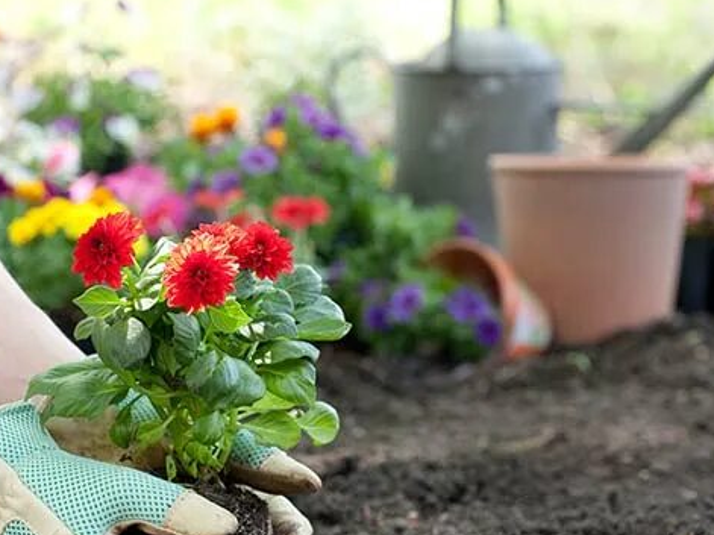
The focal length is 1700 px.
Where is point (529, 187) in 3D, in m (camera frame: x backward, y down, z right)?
(-3.96, -0.19, 0.40)

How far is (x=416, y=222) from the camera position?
387 cm

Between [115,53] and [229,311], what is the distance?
2.49m

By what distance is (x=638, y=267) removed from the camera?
3.98 m

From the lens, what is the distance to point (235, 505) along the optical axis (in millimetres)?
1831

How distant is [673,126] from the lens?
5.91m

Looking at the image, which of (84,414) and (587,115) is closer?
(84,414)

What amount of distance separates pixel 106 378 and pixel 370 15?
12.6 feet

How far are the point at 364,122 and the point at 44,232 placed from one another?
2317mm

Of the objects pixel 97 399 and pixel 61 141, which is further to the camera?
pixel 61 141

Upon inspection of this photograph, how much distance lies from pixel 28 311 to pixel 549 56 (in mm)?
2549

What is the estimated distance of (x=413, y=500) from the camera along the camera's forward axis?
2570mm

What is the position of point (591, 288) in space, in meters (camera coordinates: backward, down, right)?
(-3.99, 0.05, 0.55)

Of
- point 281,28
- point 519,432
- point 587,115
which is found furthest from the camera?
point 587,115

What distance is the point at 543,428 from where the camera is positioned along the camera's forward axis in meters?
3.14

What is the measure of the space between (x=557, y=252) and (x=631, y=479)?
1305 millimetres

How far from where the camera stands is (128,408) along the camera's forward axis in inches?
71.7

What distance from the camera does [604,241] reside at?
3947mm

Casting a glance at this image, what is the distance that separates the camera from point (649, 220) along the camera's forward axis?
396 centimetres

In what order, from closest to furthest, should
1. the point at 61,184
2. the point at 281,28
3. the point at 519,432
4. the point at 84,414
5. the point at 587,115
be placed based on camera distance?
the point at 84,414
the point at 519,432
the point at 61,184
the point at 281,28
the point at 587,115

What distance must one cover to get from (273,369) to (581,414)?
1.57 m

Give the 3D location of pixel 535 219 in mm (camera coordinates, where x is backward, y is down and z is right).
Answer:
(-3989, -114, 421)

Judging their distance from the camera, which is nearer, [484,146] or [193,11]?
[484,146]
